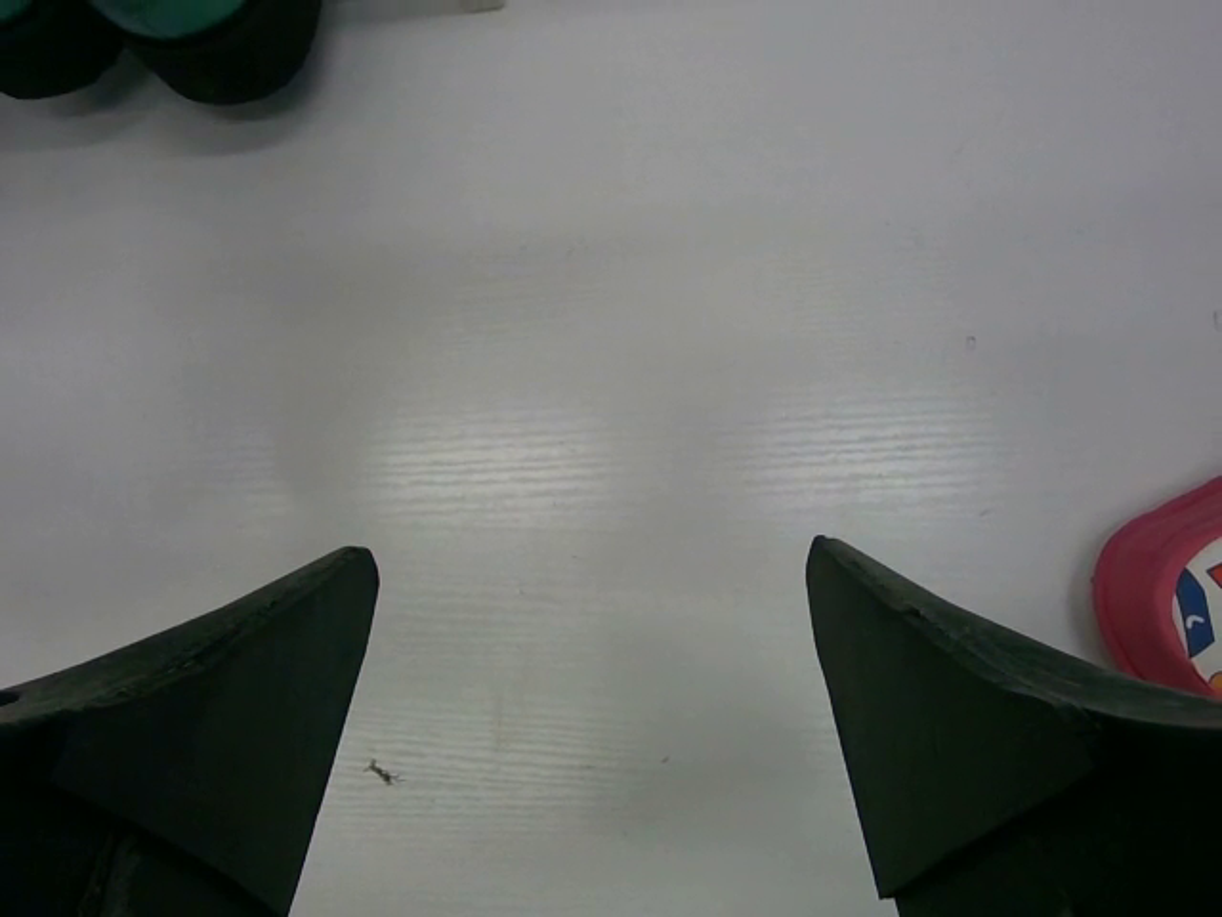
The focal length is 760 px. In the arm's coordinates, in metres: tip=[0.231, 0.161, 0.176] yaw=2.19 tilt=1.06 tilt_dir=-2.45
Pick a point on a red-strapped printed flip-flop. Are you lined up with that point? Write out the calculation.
Red-strapped printed flip-flop: pixel (1159, 564)
Where the gripper would land if it went straight down: (656, 583)
Offset right in the picture ≈ 0.170 m
Offset up in the picture ≈ 0.003 m
Picture right, in the arm's axes = (cos(yaw), sin(yaw)) = (cos(2.19), sin(2.19)) = (-0.580, 0.814)
Picture up, in the arm's axes = (-sin(yaw), cos(yaw)) = (-0.814, -0.580)
Move = offset right × picture right + offset up × picture up = 0.170 × (-0.580, 0.814) + 0.003 × (-0.814, -0.580) = (-0.101, 0.137) m
Target = tip + move = (0.231, 0.161) + (-0.101, 0.137) = (0.130, 0.298) m
Distance to move = √((-0.101)² + 0.137²) = 0.170 m
Lined up (within 0.02 m)? 0.170 ≥ 0.02, so no
